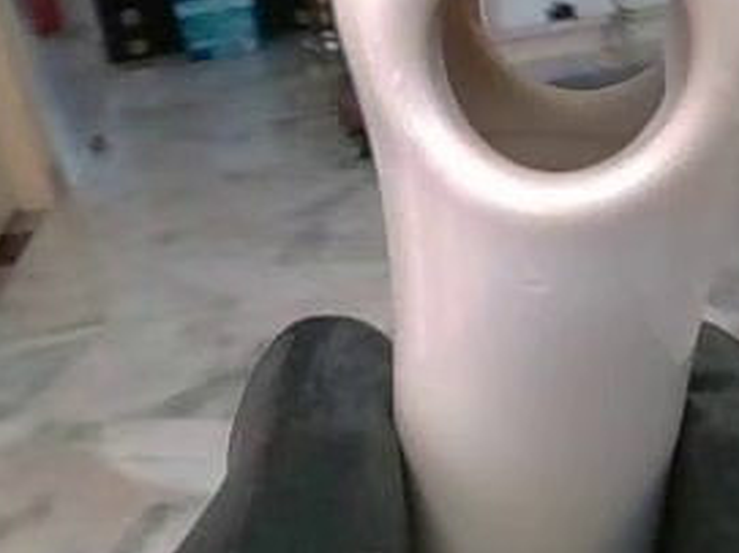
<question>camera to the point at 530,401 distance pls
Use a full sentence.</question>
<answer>The depth of the point at 530,401 is 6.8cm.</answer>
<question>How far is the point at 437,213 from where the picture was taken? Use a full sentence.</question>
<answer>From the lens, the point at 437,213 is about 6.6cm away.</answer>
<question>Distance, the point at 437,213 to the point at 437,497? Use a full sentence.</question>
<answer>Going straight from the point at 437,213 to the point at 437,497 covers 2.1cm.</answer>
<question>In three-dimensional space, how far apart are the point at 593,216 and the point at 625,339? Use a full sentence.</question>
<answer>In the real scene, the point at 593,216 and the point at 625,339 are separated by 0.9cm, point to point.</answer>
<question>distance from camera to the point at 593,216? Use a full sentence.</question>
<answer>The range from the camera to the point at 593,216 is 6.2cm.</answer>
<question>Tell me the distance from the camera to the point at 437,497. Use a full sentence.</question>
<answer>The estimated depth of the point at 437,497 from the camera is 7.5cm.</answer>
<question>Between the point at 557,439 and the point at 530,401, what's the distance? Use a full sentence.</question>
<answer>Taking depth into account, the point at 557,439 and the point at 530,401 are 0.3cm apart.</answer>
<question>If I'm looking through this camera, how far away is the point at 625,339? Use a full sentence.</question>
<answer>Seen from the camera, the point at 625,339 lies at a depth of 6.7cm.</answer>
